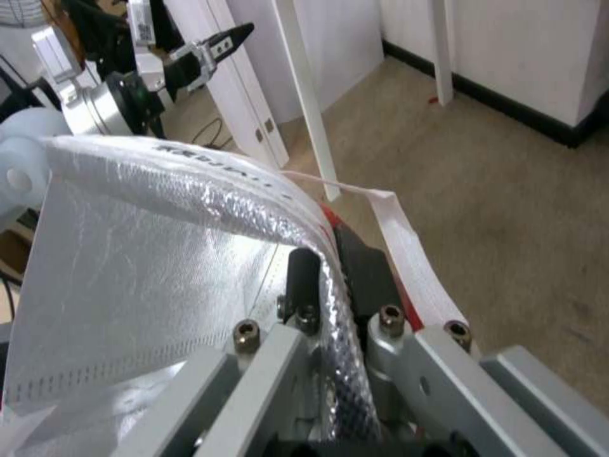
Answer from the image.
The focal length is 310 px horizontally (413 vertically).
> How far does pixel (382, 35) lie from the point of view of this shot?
147.6 cm
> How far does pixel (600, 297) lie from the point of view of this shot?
66.6 cm
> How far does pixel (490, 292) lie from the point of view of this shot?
76.2 cm
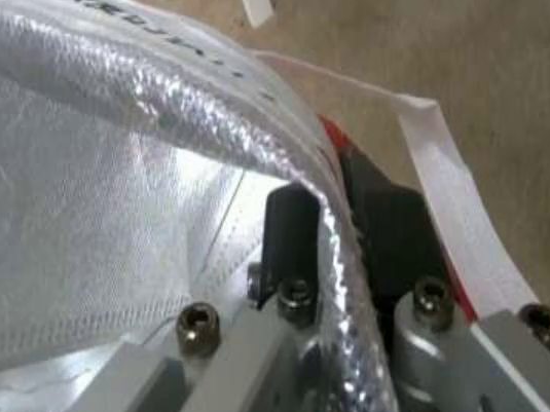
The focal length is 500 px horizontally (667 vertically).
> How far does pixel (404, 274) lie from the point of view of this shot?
10.5 cm
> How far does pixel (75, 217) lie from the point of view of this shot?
18.8 cm
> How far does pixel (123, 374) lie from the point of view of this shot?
8.1 cm
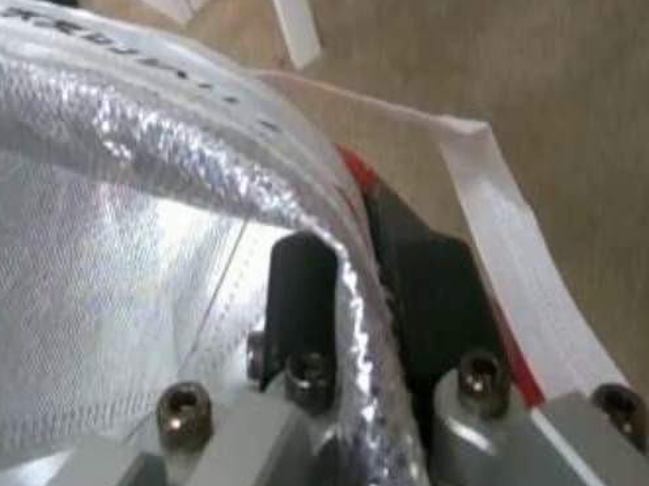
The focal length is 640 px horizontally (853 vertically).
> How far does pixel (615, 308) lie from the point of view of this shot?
66.3 cm
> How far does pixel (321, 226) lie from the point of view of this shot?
11.8 cm
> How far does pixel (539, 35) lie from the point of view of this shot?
89.2 cm
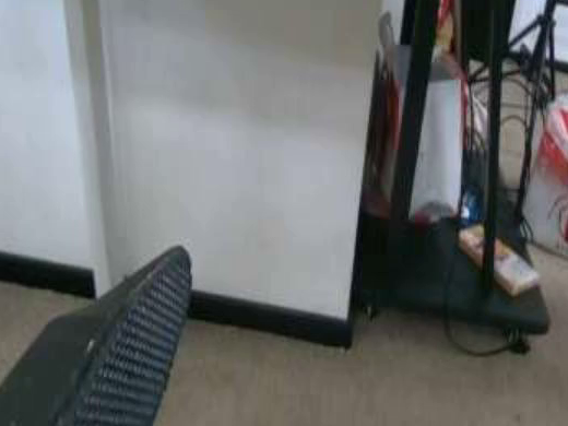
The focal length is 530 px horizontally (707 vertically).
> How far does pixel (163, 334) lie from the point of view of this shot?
10.9 cm
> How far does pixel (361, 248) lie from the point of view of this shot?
113.2 cm
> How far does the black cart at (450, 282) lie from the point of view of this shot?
108.4 cm
